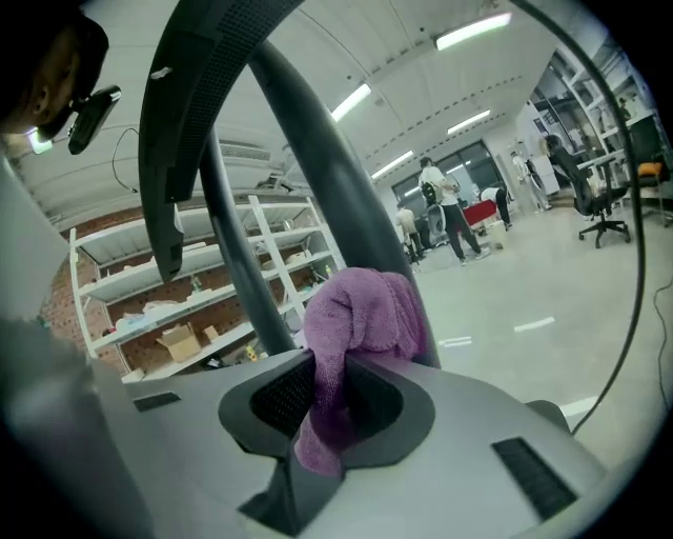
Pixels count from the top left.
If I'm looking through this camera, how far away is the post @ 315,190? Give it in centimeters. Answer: 12.3 centimeters from the camera.
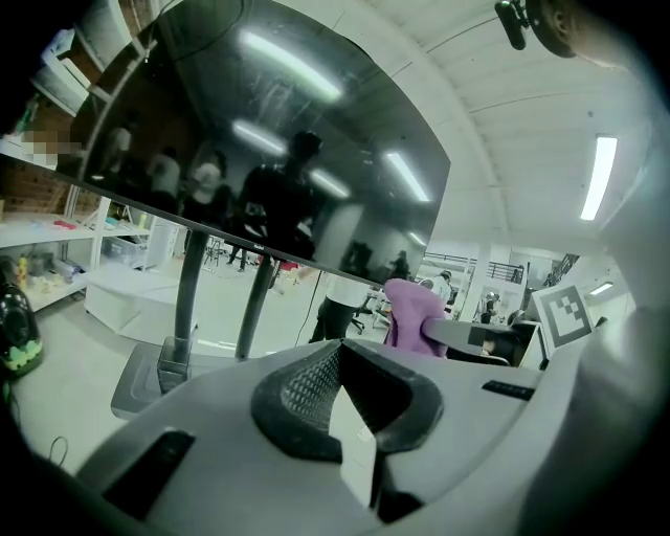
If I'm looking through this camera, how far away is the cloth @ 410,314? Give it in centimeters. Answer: 18.4 centimeters from the camera.
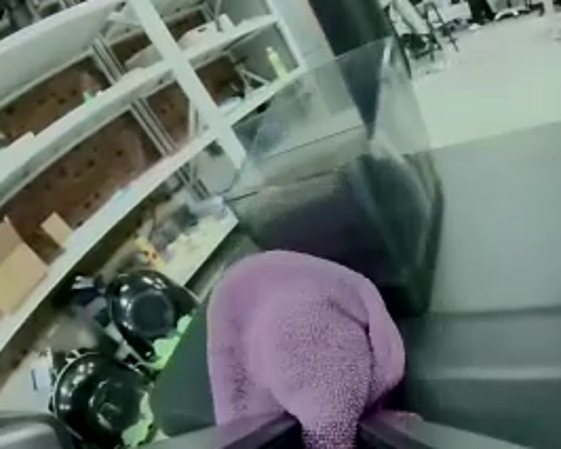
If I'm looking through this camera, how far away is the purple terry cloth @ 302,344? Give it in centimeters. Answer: 10.0 centimeters from the camera.
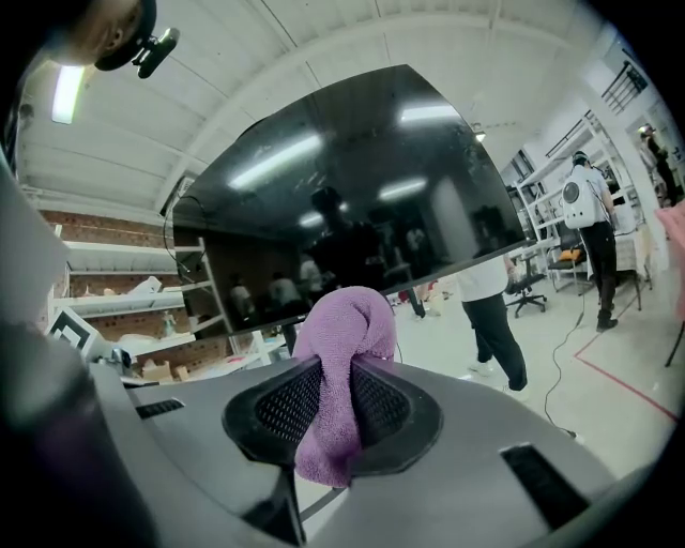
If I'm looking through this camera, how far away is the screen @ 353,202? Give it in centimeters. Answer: 37.5 centimeters from the camera.
